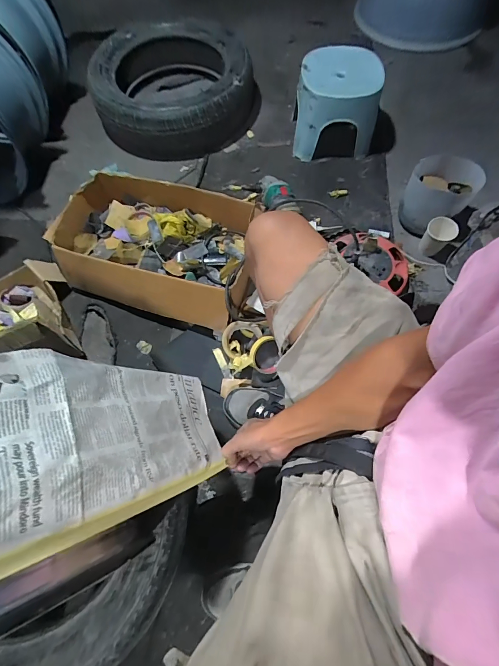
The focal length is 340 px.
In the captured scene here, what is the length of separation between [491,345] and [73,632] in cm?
71.5

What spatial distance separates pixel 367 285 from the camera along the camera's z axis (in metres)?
0.471

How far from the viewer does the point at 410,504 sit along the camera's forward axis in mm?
323

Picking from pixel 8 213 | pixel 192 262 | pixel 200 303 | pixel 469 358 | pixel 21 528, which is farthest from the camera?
pixel 8 213

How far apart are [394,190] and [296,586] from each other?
1.018 m

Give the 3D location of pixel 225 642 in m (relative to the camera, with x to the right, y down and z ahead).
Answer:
(-0.023, 0.294, 0.323)

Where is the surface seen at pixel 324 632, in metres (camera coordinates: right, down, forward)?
(0.072, 0.287, 0.327)

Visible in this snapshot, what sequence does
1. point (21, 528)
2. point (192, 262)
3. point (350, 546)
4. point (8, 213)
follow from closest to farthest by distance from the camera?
1. point (21, 528)
2. point (350, 546)
3. point (192, 262)
4. point (8, 213)

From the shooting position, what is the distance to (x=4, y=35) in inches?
33.63

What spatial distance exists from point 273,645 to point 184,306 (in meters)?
0.621

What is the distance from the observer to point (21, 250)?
3.281ft

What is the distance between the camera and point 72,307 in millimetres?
924

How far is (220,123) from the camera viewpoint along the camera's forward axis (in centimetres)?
102.3

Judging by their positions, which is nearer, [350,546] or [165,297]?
[350,546]

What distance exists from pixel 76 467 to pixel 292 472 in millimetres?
288

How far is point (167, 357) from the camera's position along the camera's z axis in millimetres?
875

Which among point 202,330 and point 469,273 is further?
point 202,330

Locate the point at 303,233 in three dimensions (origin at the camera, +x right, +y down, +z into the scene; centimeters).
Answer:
(7.8, -14.3, 49.0)

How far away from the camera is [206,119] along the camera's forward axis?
100.4cm

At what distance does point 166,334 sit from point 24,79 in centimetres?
78.5

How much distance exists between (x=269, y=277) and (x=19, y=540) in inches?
15.31

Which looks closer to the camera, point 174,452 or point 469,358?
point 469,358

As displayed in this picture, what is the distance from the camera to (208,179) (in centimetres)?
107.6
